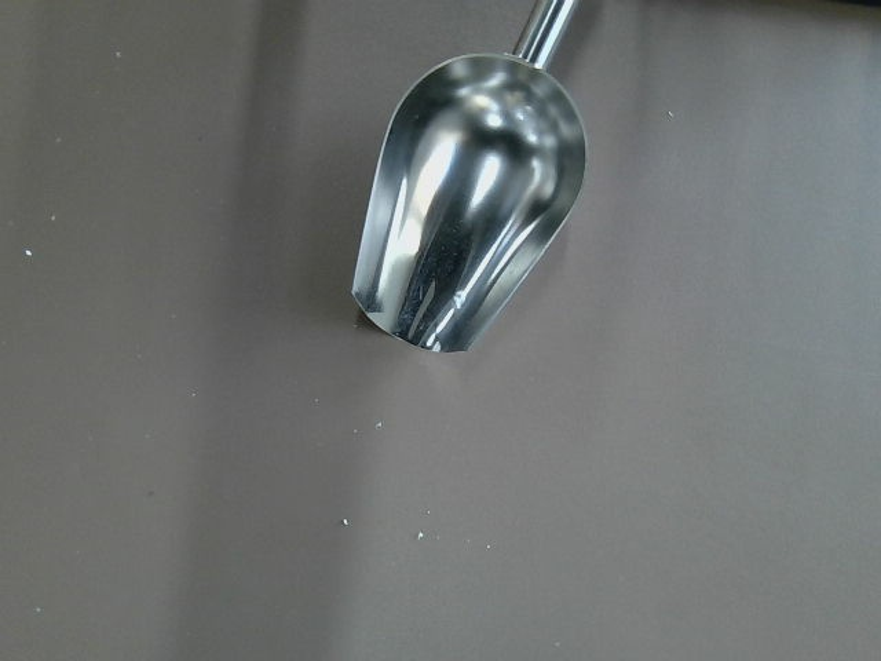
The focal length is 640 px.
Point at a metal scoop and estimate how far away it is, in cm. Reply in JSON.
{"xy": [482, 159], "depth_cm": 30.7}
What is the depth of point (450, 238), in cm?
31.4
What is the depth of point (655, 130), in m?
0.336
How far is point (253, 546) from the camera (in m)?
0.341
